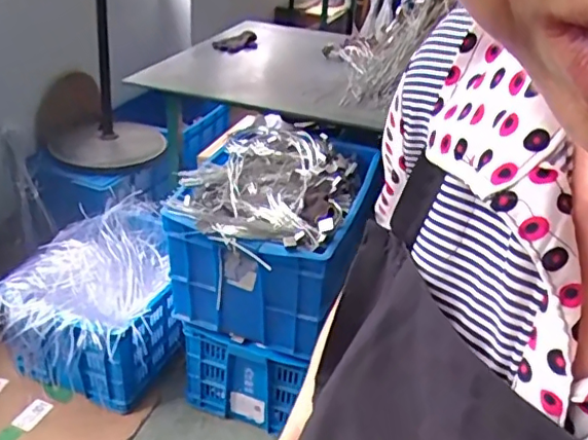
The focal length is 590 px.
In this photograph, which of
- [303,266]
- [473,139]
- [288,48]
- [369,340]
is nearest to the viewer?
[473,139]

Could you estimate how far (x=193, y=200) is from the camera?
1.334 meters

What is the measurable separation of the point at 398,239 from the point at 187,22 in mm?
2316

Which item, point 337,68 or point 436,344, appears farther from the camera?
point 337,68

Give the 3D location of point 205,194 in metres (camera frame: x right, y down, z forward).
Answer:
(-0.203, -0.058, 1.358)

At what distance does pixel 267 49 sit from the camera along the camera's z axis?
223.7 cm

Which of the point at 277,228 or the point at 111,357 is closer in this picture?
the point at 277,228

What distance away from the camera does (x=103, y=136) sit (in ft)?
7.039

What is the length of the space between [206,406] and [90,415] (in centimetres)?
31.7

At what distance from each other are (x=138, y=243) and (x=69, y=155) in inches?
19.23

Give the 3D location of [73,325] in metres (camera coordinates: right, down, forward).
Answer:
(-0.554, 0.265, 1.494)

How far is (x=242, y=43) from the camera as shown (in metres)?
1.859

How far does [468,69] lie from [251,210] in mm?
1095

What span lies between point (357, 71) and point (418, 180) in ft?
5.113

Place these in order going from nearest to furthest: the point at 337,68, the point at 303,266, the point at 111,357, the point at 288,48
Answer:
1. the point at 303,266
2. the point at 111,357
3. the point at 337,68
4. the point at 288,48

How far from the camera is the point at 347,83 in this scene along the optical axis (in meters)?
1.725

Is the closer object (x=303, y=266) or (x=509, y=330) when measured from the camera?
(x=509, y=330)

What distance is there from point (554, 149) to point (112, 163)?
2168 mm

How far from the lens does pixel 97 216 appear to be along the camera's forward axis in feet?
6.193

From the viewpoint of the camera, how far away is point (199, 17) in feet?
8.255

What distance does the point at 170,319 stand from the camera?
1.679 meters

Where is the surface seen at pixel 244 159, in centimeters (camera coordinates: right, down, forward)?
(-12.2, -14.7, 145.5)

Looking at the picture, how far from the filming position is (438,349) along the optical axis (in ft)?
0.768
